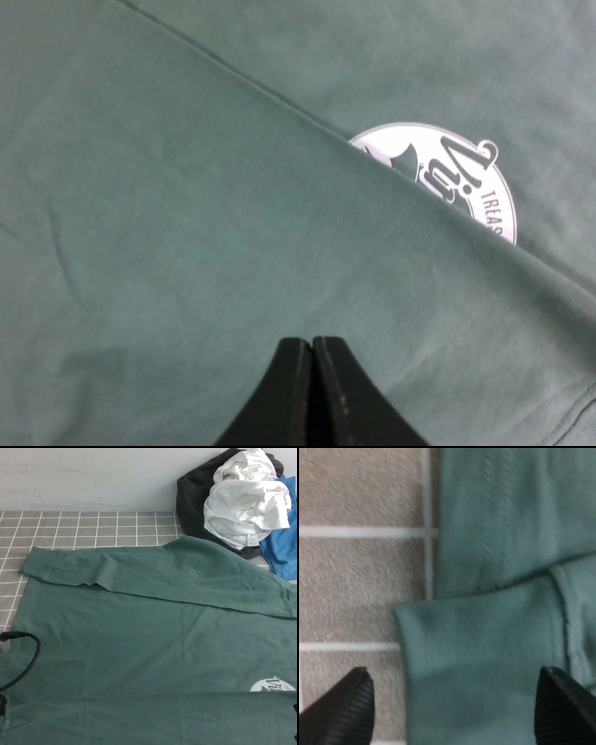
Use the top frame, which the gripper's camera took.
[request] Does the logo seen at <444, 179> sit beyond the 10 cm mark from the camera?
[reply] Yes.
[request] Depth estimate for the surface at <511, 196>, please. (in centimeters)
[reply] 22.1 cm.
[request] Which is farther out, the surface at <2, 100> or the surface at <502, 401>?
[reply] The surface at <2, 100>.
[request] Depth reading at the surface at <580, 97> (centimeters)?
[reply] 22.8 cm.
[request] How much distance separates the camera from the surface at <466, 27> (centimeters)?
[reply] 23.2 cm.
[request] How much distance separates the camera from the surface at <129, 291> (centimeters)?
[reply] 21.6 cm.
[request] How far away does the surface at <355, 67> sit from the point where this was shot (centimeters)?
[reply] 22.8 cm.
